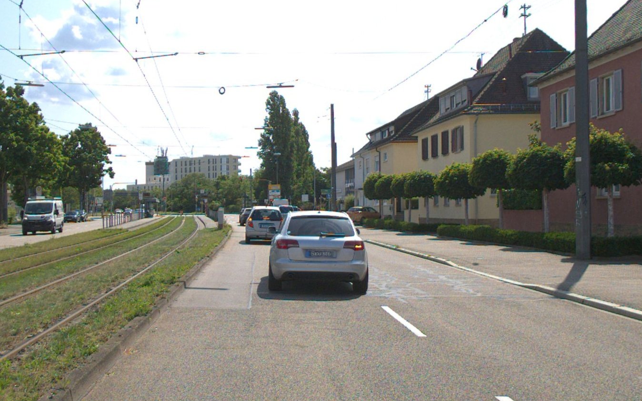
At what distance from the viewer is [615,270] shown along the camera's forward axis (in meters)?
18.7

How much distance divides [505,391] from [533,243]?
2174 cm

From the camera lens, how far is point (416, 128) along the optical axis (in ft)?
189

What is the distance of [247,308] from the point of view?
1168 cm

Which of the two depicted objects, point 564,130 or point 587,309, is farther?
point 564,130

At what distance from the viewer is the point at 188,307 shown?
11642mm

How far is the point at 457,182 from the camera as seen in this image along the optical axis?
123 feet

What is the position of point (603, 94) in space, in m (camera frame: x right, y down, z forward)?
(10.61, -3.80, 29.59)

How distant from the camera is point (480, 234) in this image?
107 ft

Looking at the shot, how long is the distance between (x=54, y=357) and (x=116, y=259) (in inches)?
616

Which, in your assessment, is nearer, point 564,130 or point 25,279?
point 25,279

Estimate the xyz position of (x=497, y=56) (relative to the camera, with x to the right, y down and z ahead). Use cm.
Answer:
(1211, -942, 5368)

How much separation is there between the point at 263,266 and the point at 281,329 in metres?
10.3

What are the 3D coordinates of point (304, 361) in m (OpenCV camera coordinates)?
(-0.16, 1.53, 7.64)

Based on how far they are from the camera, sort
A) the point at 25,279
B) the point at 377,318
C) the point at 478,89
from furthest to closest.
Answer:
the point at 478,89, the point at 25,279, the point at 377,318

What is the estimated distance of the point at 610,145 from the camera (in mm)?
23713

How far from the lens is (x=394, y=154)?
66.0 metres

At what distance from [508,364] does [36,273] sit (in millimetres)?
12590

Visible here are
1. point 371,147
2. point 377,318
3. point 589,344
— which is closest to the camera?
point 589,344

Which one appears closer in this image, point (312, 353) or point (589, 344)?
point (312, 353)

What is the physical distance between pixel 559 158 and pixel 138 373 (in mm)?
23655

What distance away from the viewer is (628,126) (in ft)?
90.4

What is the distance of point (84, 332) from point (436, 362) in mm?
4096
